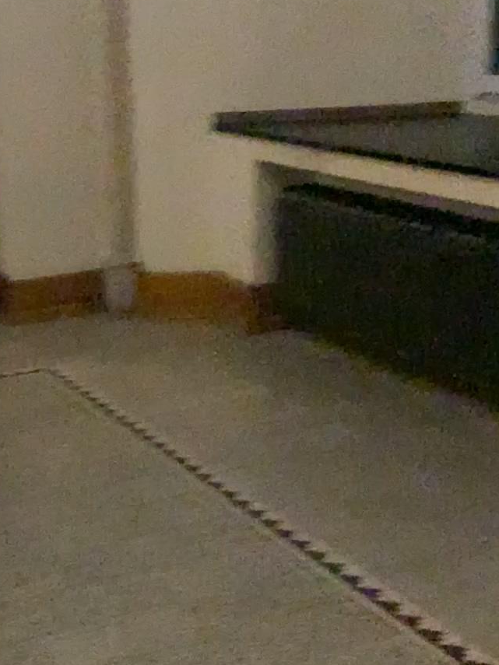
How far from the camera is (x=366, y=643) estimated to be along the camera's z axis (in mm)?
2924

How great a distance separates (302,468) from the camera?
3.97 meters

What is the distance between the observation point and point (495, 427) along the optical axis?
4327 mm

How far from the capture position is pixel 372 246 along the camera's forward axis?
4924 millimetres

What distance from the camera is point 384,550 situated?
341 centimetres

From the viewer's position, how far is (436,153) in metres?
4.75

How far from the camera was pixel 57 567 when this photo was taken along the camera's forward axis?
3299 millimetres

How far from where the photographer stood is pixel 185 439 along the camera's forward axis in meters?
4.20

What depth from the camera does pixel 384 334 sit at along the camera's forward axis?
4965 mm
